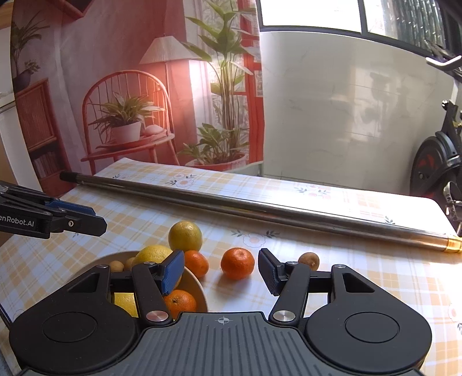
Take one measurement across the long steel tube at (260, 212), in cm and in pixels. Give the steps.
Physical span ≈ 2.6 cm
Edge pixels: (259, 220), (262, 202)
Span in the image = √((262 - 259)² + (220 - 202)²) = 18 px
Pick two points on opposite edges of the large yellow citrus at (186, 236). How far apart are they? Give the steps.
Physical span ≈ 4.3 cm
Edge pixels: (168, 236), (201, 236)
Span in the image = 201 - 168 = 33 px
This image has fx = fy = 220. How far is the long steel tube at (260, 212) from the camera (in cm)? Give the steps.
Distance = focal length × physical span / span in the image = 220 × 2.6 / 18 = 31.8 cm
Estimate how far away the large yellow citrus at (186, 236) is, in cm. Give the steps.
Distance = focal length × physical span / span in the image = 220 × 4.3 / 33 = 28.7 cm
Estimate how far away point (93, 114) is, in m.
0.773
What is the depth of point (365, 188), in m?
1.235
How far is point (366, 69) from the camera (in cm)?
85.2
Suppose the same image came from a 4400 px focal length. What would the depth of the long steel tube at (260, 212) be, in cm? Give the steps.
Distance = focal length × physical span / span in the image = 4400 × 2.6 / 18 = 635.6 cm
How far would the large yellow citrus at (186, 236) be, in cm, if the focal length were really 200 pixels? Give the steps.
Distance = focal length × physical span / span in the image = 200 × 4.3 / 33 = 26.1 cm
